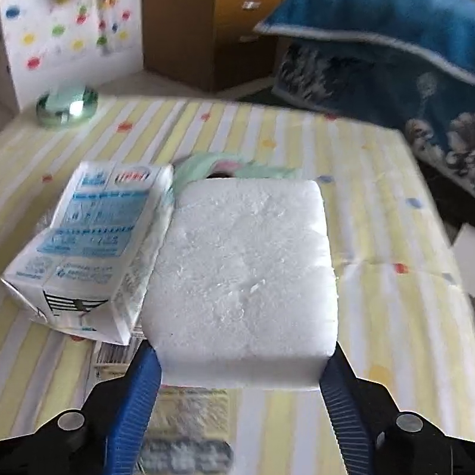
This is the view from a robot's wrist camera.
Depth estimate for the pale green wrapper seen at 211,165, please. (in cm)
27.6 cm from the camera.
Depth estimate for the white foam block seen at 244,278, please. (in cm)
12.5 cm from the camera.
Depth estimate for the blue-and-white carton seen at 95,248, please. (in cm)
17.1 cm from the camera.
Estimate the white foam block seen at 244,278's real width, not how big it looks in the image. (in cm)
I'd estimate 6.5 cm.
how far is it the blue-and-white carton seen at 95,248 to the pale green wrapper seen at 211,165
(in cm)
Roughly 13.4 cm.
